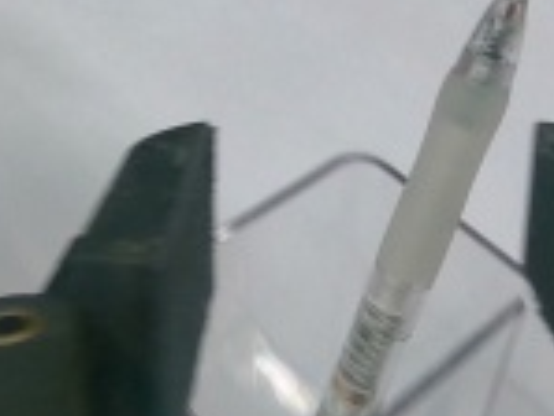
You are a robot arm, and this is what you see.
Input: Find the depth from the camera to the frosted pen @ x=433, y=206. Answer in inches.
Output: 4.7 inches.
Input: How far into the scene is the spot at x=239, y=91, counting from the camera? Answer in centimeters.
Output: 32.9 centimeters.
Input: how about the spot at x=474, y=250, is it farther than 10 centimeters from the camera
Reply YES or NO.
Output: YES.
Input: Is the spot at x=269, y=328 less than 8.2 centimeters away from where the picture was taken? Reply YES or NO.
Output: NO.
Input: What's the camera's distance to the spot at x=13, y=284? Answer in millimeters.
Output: 265 millimeters.
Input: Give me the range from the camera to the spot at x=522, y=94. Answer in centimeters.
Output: 32.2 centimeters.
